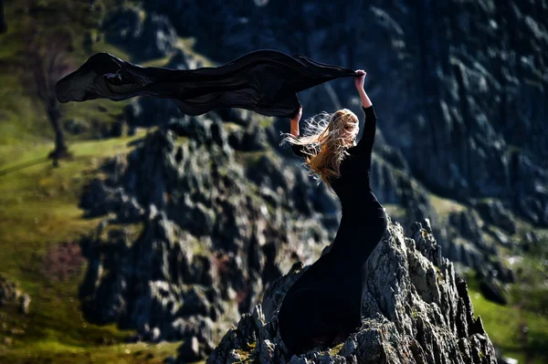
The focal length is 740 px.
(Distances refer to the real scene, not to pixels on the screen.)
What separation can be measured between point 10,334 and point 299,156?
211ft

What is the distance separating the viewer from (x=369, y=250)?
19.6m

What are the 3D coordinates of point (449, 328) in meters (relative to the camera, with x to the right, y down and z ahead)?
(5.96, 4.99, 24.95)

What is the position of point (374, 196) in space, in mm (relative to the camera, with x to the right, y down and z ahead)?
(2630, 384, 19344)

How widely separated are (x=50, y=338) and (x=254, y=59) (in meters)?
63.6

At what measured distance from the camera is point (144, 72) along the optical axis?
2306 centimetres

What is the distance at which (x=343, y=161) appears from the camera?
19.1 metres

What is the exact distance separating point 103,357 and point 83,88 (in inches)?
2159

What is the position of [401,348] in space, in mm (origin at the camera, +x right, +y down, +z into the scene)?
(3567, 4654, 20594)

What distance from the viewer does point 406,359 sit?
2044 centimetres

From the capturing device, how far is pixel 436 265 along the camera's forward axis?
28312 millimetres

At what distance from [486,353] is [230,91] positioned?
12585 millimetres

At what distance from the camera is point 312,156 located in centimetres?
1922

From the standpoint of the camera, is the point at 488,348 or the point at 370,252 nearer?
the point at 370,252

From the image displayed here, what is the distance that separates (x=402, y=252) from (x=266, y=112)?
271 inches

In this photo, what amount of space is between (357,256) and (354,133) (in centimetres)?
325

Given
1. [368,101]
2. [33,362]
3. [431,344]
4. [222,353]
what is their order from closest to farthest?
[368,101], [431,344], [222,353], [33,362]

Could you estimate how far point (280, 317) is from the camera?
64.8 feet

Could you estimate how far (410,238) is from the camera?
28703mm

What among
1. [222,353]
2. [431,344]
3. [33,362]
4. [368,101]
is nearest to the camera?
[368,101]

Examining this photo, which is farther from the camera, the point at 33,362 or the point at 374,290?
the point at 33,362

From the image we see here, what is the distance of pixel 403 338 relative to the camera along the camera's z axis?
21391mm

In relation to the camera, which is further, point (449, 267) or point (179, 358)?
point (179, 358)
